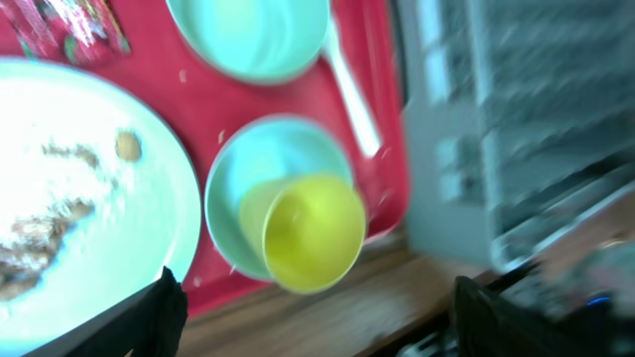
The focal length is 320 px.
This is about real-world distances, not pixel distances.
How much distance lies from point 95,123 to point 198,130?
6.6cm

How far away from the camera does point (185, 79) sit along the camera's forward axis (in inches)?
9.46

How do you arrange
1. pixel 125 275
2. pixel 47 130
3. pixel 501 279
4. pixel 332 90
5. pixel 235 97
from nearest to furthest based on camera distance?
pixel 47 130
pixel 125 275
pixel 235 97
pixel 332 90
pixel 501 279

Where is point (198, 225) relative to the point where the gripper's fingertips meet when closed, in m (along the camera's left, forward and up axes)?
(0.086, 0.140, 0.000)

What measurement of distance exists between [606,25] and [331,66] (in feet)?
1.556

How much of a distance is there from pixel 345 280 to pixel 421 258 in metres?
0.110

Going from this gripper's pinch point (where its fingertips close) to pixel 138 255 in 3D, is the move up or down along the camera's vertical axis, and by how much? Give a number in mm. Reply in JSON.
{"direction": "down", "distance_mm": 20}

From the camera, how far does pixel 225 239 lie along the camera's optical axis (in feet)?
0.745

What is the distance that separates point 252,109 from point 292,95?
4.0cm

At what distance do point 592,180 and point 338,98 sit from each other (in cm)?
40.1

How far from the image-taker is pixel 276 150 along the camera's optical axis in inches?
10.57

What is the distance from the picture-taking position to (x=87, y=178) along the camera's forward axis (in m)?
0.207

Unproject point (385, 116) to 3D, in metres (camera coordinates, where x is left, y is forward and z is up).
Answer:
(-0.069, 0.332, 0.065)

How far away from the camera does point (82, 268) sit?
209mm

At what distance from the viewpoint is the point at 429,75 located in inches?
11.80

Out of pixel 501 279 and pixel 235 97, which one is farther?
pixel 501 279

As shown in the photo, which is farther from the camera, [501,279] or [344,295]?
[501,279]

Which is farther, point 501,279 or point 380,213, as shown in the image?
point 501,279

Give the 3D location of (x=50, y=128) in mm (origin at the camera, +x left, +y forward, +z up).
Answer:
(165, 196, 31)

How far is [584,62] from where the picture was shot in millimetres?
452

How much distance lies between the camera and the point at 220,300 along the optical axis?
0.251 m

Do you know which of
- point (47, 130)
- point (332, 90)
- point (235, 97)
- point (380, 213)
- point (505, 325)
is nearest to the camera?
point (505, 325)

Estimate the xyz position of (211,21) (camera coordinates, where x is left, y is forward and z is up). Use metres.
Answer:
(0.082, 0.247, 0.122)

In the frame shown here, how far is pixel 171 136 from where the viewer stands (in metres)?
0.221

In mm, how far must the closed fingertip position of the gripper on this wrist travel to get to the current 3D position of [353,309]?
259

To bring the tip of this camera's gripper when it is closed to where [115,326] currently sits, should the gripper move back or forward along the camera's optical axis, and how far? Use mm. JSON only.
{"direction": "back", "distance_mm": 29}

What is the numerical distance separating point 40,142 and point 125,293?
0.112 metres
